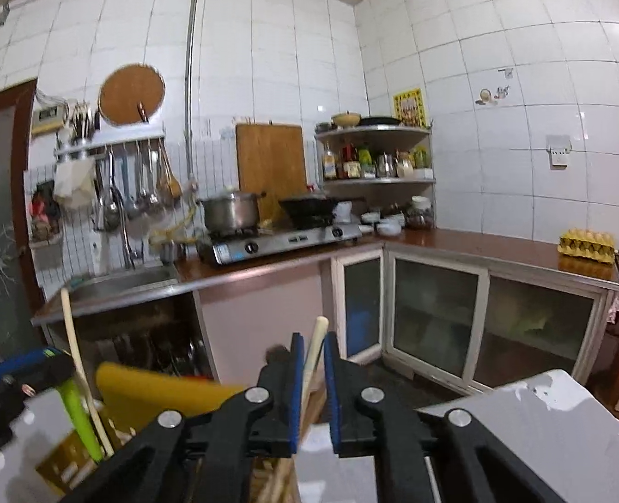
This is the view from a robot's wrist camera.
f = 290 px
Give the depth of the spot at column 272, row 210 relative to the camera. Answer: 1.618 meters.
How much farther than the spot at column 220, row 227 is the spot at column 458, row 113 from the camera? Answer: 0.262 meters.
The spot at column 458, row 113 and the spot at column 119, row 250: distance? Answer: 2.023 meters.
